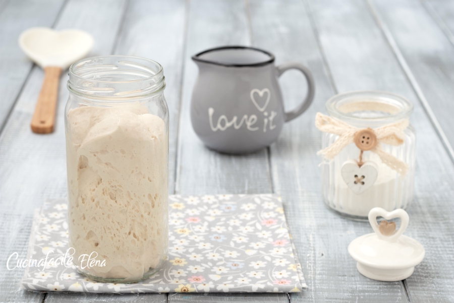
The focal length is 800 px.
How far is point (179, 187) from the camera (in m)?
0.765
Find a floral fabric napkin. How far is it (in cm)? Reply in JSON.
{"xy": [193, 249], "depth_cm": 65.5}
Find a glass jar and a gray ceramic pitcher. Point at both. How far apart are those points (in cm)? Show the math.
Glass jar: pixel (117, 166), depth ≈ 57.6 cm
Gray ceramic pitcher: pixel (241, 99), depth ≈ 79.5 cm
Gap across the image ≈ 11.2 cm
Depth gap = 79.5 − 57.6 = 21.9 cm
Straight-line distance = √(gap across the image² + depth gap²) = √(11.2² + 21.9²) = 24.6 cm
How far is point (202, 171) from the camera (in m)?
0.796
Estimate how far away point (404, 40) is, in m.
1.151
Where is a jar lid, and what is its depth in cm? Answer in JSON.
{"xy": [387, 248], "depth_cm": 62.5}
